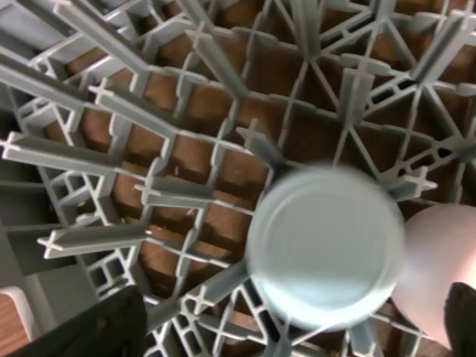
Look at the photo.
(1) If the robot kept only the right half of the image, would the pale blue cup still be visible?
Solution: Yes.
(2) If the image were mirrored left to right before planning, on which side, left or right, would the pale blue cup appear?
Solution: Left.
